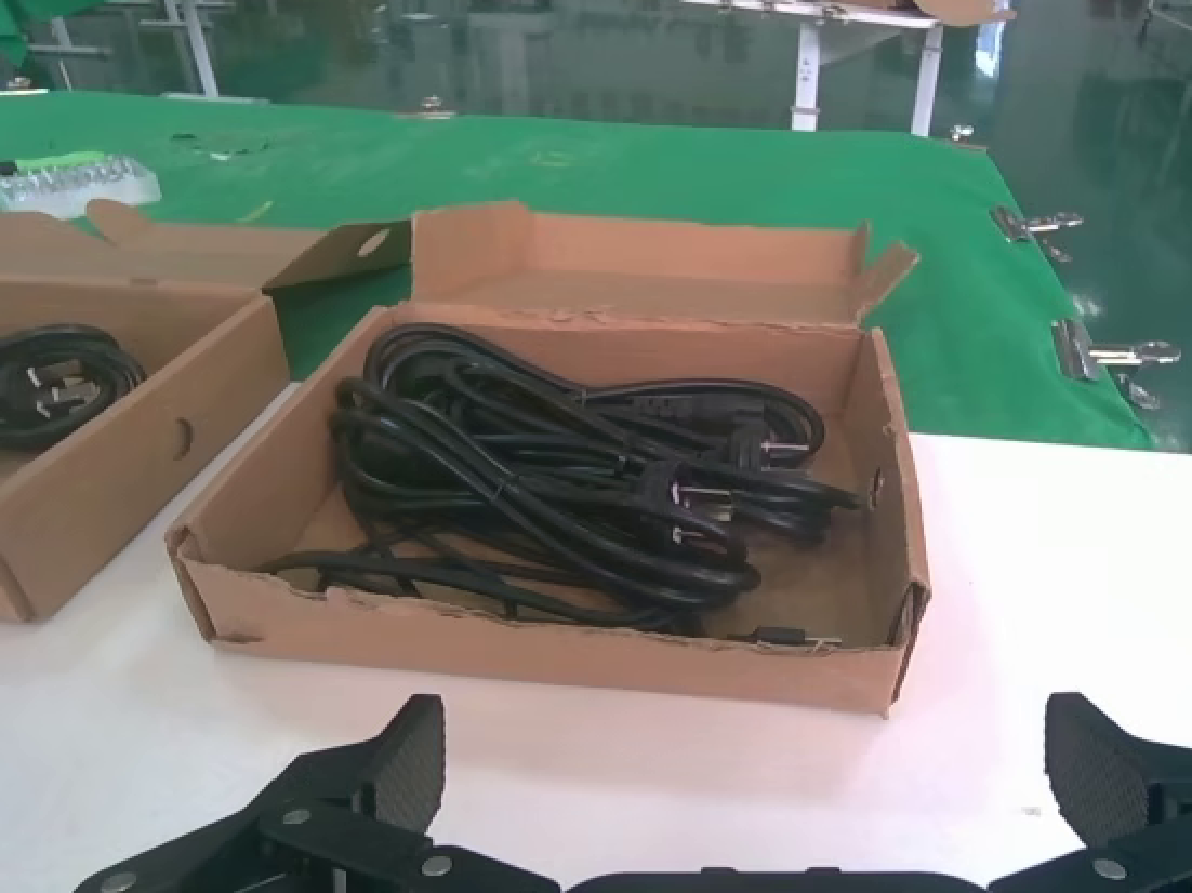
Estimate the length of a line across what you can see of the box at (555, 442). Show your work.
Actual size ≈ 24.1 cm
Edge pixels: (273, 417), (913, 475)
Size in the image = sqrt((913 - 273)^2 + (475 - 417)^2) = 643 px
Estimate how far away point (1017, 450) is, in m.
0.40
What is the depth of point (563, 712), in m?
0.27
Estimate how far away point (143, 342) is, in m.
0.44
